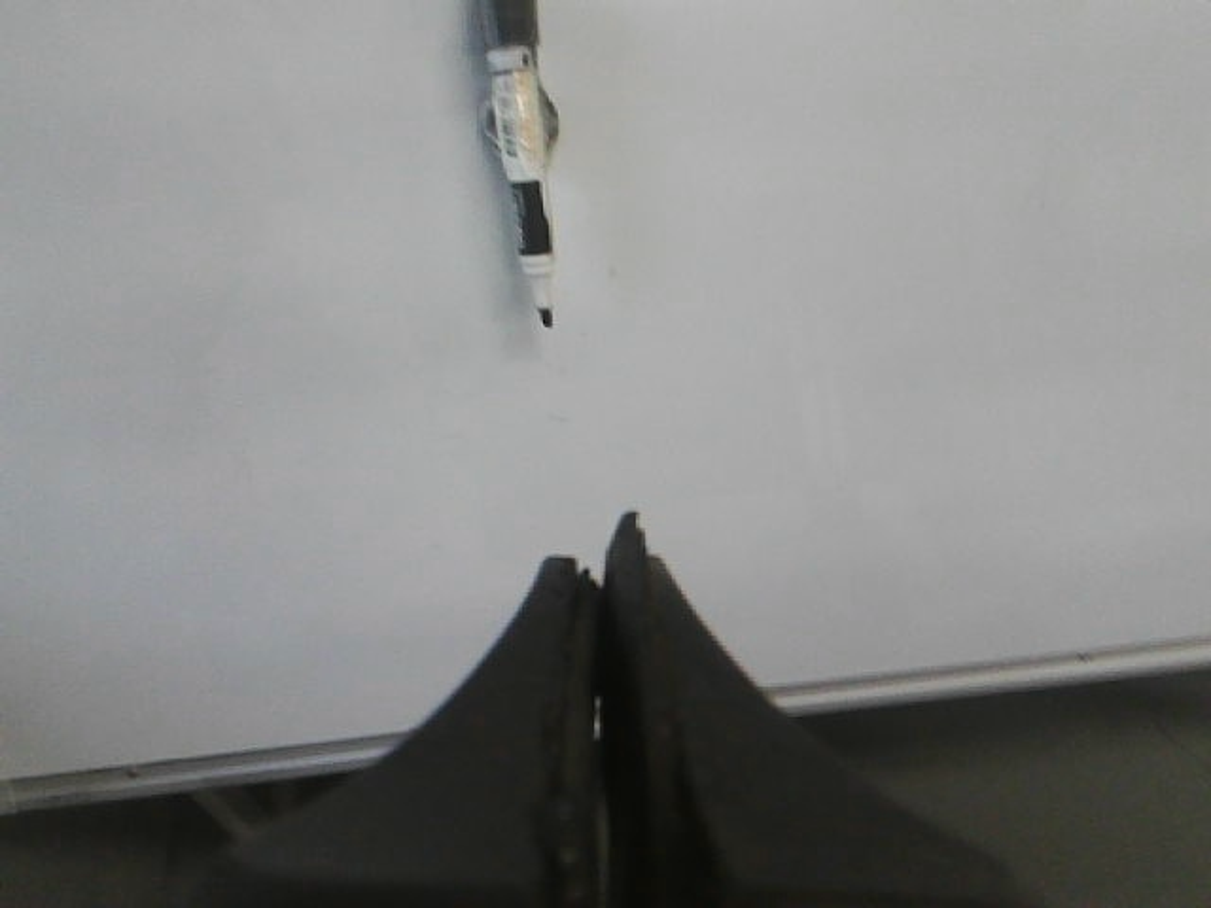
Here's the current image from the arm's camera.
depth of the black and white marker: 34.5 cm
